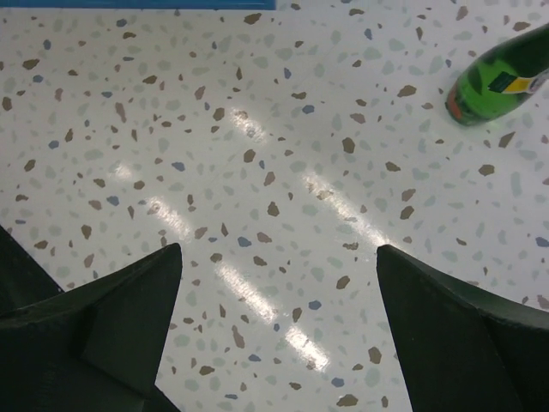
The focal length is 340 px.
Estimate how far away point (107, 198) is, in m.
0.461
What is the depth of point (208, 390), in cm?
43.6
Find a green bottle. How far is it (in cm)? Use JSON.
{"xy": [503, 77], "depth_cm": 31.4}
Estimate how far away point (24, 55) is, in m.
0.483
